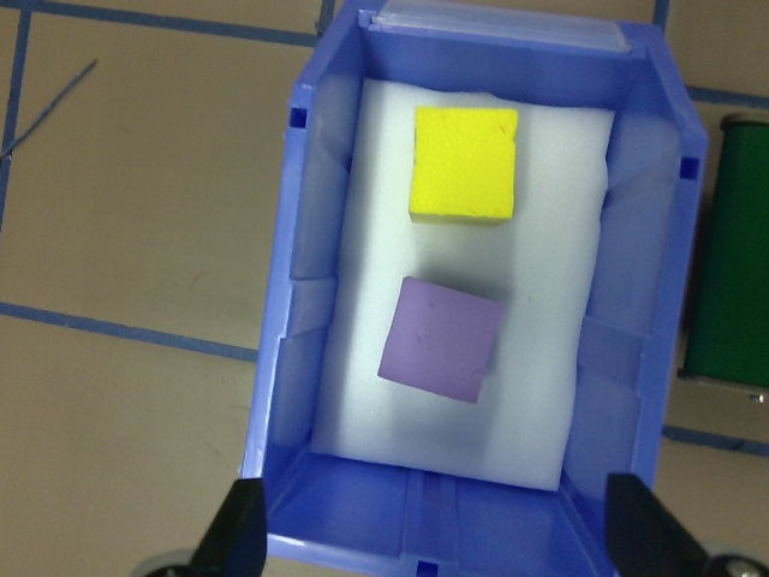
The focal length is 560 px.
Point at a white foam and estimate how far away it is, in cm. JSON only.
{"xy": [530, 263], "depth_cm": 36.4}
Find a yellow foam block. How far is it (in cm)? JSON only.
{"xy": [463, 179], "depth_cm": 30.9}
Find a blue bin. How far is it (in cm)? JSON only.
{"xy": [353, 516], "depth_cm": 31.0}
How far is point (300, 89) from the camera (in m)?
0.273
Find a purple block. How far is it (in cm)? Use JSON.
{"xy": [445, 329], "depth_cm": 31.4}
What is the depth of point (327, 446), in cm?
37.2
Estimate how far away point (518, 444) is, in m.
0.364
